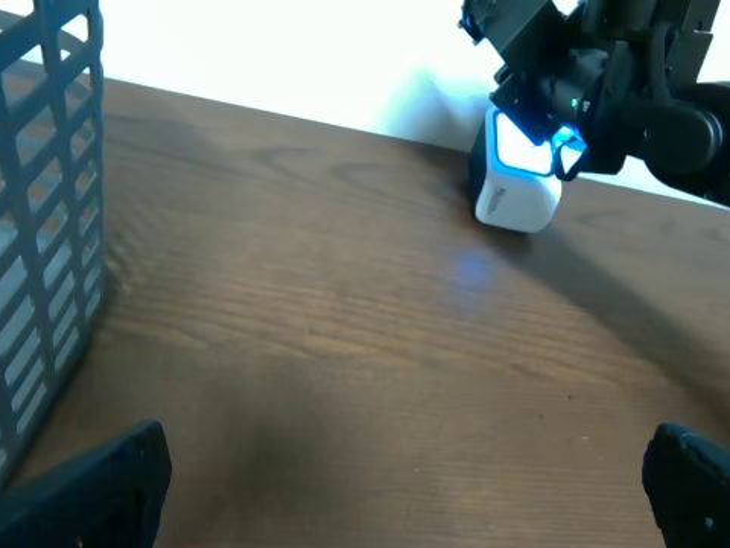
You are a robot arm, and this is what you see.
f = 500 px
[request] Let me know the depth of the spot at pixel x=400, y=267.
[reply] about 46.5 centimetres
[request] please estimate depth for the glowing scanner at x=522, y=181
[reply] about 51.1 centimetres
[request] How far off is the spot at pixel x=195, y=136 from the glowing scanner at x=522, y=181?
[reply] about 35.1 centimetres
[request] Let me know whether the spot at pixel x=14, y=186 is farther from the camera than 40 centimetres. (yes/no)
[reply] no
